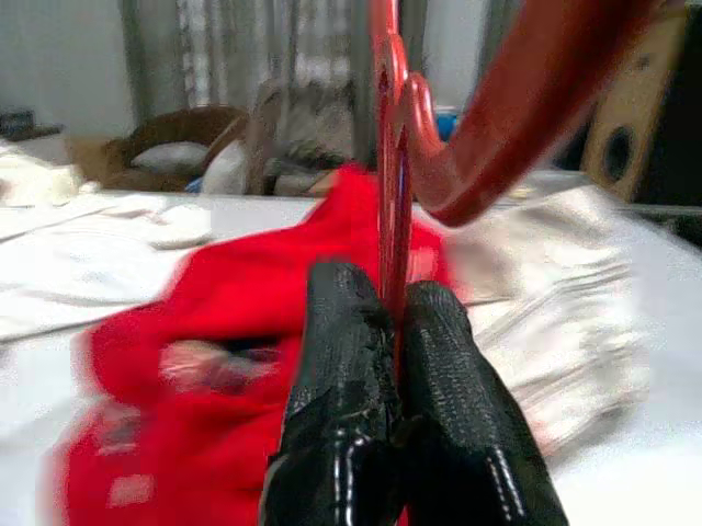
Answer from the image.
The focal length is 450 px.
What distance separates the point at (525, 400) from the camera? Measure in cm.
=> 31.0
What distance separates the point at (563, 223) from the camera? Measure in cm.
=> 37.9
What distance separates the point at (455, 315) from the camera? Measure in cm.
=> 7.8
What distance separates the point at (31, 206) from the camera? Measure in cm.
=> 56.9
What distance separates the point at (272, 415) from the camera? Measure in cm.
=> 23.3
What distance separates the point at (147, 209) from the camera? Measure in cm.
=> 55.0
